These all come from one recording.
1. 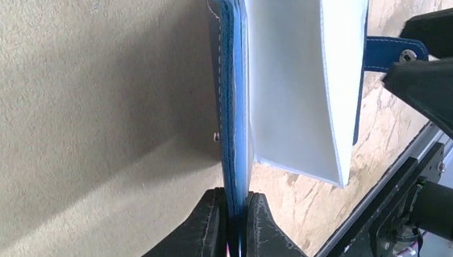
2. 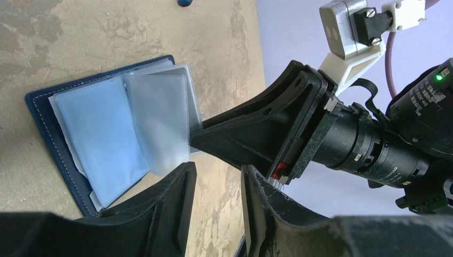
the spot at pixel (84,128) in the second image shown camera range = 16.7 centimeters
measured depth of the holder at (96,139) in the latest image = 17.7 centimeters
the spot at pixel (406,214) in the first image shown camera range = 41.0 centimeters
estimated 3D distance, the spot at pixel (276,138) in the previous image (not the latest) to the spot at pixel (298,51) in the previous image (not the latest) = 4.1 centimeters
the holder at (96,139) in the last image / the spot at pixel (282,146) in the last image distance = 14.7 centimeters
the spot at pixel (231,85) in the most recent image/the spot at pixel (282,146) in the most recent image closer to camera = the spot at pixel (282,146) in the most recent image
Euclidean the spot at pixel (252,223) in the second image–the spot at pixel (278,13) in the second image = 60.7 centimeters
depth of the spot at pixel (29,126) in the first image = 13.4 centimeters
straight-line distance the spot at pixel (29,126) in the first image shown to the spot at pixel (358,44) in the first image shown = 13.9 centimeters
